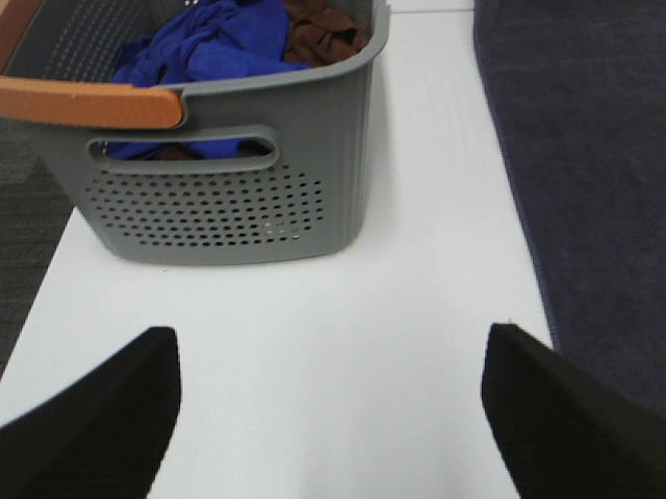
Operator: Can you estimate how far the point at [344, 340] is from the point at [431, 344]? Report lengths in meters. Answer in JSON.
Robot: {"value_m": 0.065}
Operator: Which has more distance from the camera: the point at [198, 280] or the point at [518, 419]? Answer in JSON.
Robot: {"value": "point at [198, 280]"}
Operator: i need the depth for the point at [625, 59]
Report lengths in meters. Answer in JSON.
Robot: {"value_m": 0.596}
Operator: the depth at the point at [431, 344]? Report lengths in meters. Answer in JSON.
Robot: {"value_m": 0.385}
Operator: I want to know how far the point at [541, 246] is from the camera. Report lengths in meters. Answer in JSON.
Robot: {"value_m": 0.436}
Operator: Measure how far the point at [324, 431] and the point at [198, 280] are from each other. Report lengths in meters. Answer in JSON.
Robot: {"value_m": 0.164}
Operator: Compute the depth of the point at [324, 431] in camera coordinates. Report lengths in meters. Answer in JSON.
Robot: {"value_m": 0.348}
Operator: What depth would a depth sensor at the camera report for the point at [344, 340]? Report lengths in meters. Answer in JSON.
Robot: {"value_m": 0.390}
